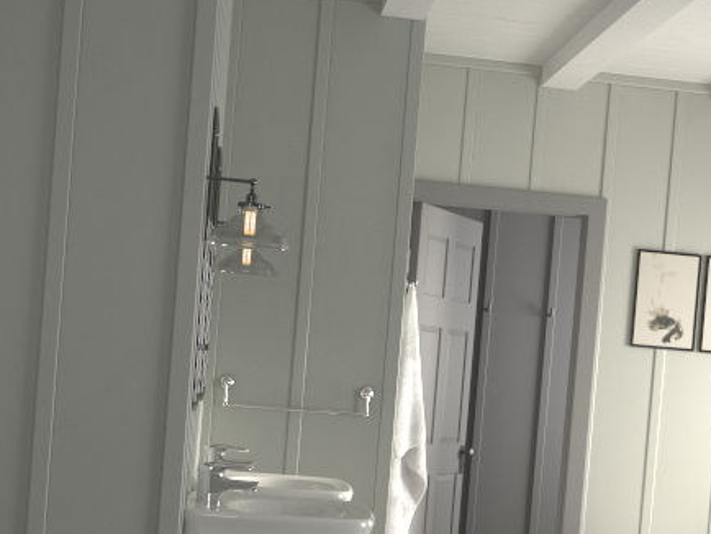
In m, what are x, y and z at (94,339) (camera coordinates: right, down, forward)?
(-0.68, 0.19, 3.84)

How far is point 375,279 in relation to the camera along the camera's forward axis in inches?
224

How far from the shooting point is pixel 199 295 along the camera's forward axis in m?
4.03

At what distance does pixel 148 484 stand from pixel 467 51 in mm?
3406

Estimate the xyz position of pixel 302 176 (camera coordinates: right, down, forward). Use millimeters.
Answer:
(-203, -347, 5689)

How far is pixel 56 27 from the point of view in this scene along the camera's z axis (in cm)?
388

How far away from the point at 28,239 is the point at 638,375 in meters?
3.72

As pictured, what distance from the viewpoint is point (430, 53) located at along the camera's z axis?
267 inches

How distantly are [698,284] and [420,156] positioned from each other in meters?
1.45

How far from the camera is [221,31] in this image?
4352 millimetres

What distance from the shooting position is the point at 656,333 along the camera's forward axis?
680cm

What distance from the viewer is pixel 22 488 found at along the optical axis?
381 cm

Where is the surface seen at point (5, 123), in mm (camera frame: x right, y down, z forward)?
(-901, -365, 3859)

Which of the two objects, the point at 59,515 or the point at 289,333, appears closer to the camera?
the point at 59,515

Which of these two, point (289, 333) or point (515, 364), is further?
point (515, 364)

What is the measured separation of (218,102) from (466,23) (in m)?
1.89

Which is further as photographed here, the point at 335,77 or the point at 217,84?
the point at 335,77

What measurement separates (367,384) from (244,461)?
769 millimetres

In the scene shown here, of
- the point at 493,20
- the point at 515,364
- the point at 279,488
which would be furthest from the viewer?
the point at 515,364

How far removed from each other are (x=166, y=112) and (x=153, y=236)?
12.9 inches

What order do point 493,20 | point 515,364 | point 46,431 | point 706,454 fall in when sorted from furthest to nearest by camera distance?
point 515,364
point 706,454
point 493,20
point 46,431

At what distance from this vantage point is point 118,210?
387 cm

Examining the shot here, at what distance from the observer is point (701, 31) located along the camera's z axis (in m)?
5.92
